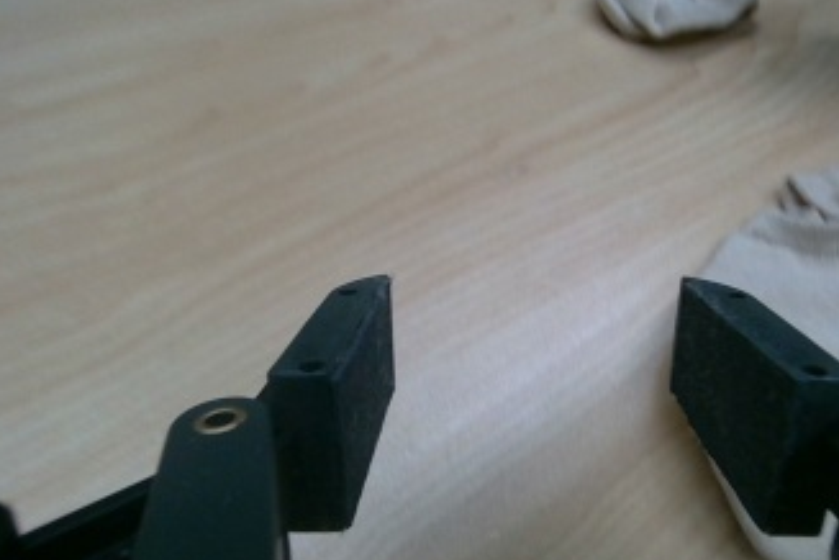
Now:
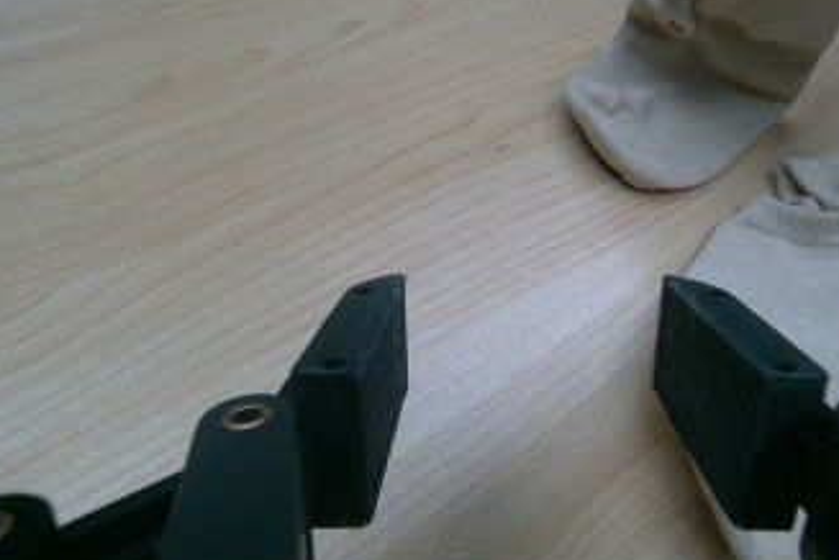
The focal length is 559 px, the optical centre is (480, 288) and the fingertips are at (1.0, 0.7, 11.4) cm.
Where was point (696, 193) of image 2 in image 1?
[706, 208]
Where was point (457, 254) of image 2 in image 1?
[485, 265]
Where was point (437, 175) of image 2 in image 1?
[464, 194]
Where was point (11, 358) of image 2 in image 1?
[85, 360]
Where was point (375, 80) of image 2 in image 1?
[405, 109]
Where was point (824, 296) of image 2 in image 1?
[829, 300]
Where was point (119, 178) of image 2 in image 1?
[176, 201]
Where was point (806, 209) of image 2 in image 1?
[810, 220]
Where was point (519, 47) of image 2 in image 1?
[537, 76]
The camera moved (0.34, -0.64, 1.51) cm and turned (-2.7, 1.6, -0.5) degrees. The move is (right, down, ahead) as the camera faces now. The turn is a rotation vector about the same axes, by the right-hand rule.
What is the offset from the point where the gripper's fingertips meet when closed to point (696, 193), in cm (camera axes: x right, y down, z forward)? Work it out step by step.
Match in image 1: (706, 208)
Lens distortion: small
Without the rotation = (706, 208) rotated by (2.7, -1.6, 0.5) degrees = (691, 184)
Shift in y = 184 - 193 = -9 px, too small to triangulate
Estimated depth ≈ 21.1 cm
Right of the camera = (x - centre x) × depth / focal length = (696 - 480) × 21.1 / 559 = 8.2 cm
Down from the camera = (y - centre y) × depth / focal length = (193 - 288) × 21.1 / 559 = -3.6 cm
From the fingertips = (right, down, depth) - fingertips = (8.2, -3.6, 21.1) - (1.0, 0.7, 11.4) = (7.2, -4.3, 9.7) cm
Is that point where the fingertips would close? no
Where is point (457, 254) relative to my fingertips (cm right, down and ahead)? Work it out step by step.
Match in image 1: (485, 265)
Lens distortion: small
Without the rotation = (485, 265) rotated by (2.7, -1.6, 0.5) degrees = (470, 239)
Shift in y = 239 - 254 = -15 px
Pixels from centre = 239 - 288 = -49 px
Depth = (focal length × move down - pixels from centre × move ahead) / shift = (559 × (-0.64) - (-49) × 1.51) / (-15) = (-357.76 - (-73.99)) / (-15) = -283.77 / (-15) = 18.9 cm
Right of the camera = (x - centre x) × depth / focal length = (457 - 480) × 18.9 / 559 = -0.8 cm
Down from the camera = (y - centre y) × depth / focal length = (254 - 288) × 18.9 / 559 = -1.1 cm
From the fingertips = (right, down, depth) - fingertips = (-0.8, -1.1, 18.9) - (1.0, 0.7, 11.4) = (-1.8, -1.8, 7.5) cm
Is that point where the fingertips would close? no
